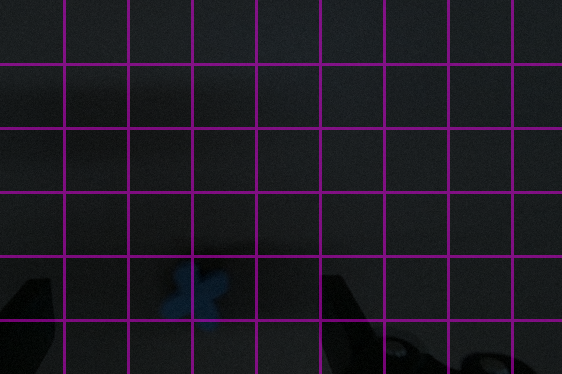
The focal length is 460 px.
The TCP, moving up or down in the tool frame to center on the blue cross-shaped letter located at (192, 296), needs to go 1.2 cm down.
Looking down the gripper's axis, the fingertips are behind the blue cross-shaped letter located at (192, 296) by 2.1 cm.
